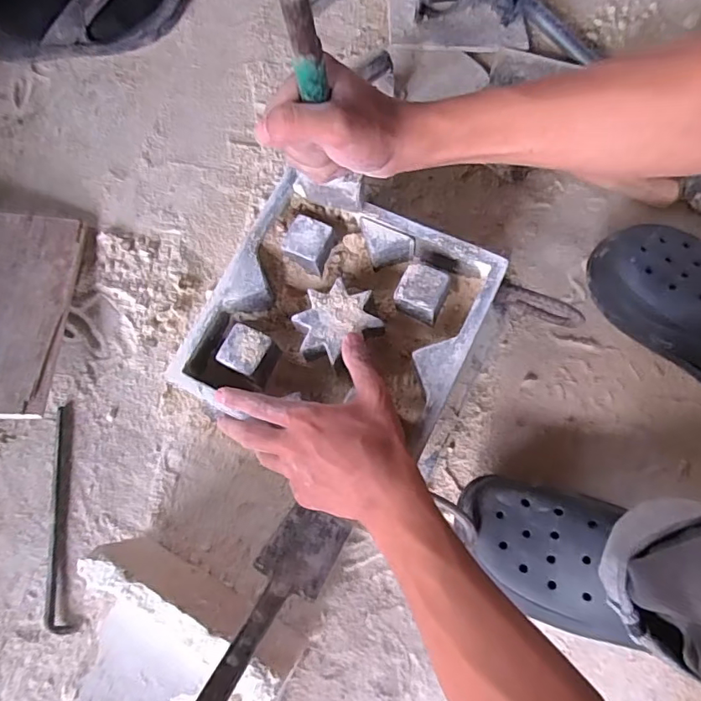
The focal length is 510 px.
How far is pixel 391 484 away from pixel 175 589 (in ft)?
0.760

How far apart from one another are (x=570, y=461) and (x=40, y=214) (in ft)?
2.221

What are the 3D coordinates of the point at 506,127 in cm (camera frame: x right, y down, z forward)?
(10.2, -14.6, 33.5)

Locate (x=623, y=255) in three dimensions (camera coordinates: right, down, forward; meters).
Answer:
(0.273, -0.095, 0.513)

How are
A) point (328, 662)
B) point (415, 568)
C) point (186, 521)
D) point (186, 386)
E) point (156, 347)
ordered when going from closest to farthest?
point (415, 568), point (186, 386), point (328, 662), point (186, 521), point (156, 347)

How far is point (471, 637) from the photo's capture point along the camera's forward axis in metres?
0.259

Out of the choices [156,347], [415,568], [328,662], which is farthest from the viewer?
[156,347]

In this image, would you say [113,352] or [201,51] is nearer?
[113,352]

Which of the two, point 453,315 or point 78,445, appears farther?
point 78,445

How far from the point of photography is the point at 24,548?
1.773ft

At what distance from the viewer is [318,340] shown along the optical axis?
1.458 feet

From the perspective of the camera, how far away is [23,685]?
0.510 m

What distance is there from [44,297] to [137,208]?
0.511ft

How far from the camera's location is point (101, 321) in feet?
1.999

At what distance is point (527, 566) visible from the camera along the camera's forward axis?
1.441ft

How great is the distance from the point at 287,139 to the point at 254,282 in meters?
0.169

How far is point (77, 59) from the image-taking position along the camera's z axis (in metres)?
0.711

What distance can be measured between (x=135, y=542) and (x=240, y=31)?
0.664 meters

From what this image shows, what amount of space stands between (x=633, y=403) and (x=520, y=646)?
0.356m

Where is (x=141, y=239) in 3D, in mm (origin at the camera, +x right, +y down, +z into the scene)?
(-257, -137, 631)

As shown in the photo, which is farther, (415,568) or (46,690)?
(46,690)

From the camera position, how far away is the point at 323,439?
385mm

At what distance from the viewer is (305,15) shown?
0.801 feet
